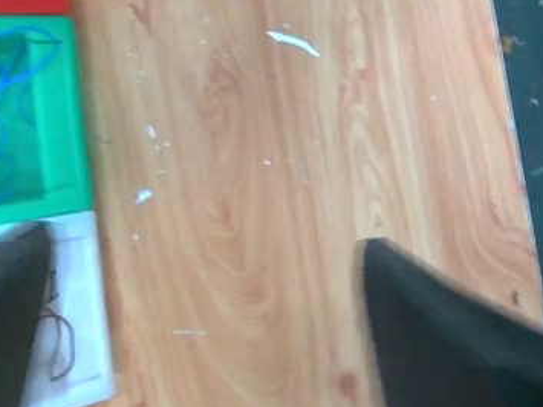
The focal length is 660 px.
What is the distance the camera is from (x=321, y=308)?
0.409 m

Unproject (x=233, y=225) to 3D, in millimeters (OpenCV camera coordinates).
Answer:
(-25, 13, 415)

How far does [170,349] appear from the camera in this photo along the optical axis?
0.438 meters

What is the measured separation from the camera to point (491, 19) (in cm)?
36.3

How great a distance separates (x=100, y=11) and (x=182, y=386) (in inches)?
9.92

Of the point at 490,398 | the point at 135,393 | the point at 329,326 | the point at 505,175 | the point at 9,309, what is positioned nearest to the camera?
the point at 490,398

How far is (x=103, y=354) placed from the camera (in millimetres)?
412

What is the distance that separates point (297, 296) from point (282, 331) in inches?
0.99

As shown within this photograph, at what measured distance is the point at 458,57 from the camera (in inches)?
14.58

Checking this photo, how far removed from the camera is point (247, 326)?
423 millimetres

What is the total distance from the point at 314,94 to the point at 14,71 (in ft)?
0.674

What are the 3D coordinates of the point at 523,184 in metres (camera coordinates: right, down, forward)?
(0.136, -0.011, 0.372)

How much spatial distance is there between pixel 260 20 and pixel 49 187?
0.533 ft

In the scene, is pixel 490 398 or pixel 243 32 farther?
pixel 243 32

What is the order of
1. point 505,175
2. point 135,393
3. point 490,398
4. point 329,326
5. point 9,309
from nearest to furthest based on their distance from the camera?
point 490,398
point 9,309
point 505,175
point 329,326
point 135,393

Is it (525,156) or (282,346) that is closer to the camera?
(525,156)

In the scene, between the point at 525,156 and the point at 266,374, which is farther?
the point at 266,374

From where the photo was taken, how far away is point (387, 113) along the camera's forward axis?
383 mm

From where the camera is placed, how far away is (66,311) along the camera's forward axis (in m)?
0.401

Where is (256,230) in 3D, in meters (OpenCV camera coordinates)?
(-0.011, 0.016, 0.412)

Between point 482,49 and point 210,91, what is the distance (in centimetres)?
15.8

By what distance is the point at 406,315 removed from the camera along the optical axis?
0.120m

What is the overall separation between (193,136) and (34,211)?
107 millimetres
